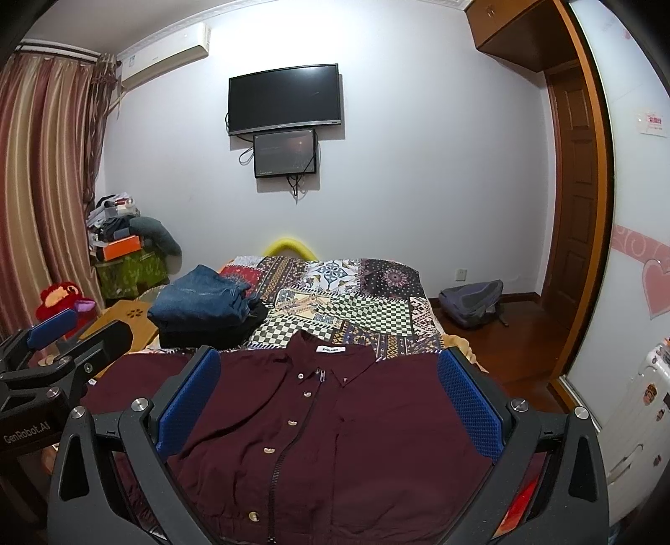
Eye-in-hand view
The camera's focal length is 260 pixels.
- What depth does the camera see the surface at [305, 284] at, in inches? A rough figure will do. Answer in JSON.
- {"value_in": 34}
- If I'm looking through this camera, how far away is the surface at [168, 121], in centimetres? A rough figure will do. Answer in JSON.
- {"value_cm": 136}
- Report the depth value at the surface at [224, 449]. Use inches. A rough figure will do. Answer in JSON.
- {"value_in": 9}
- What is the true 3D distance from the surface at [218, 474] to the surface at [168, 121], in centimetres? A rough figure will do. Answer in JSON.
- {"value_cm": 205}
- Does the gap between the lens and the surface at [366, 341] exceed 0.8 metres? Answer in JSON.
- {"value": false}
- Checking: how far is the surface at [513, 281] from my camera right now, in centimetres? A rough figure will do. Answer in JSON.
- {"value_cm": 173}
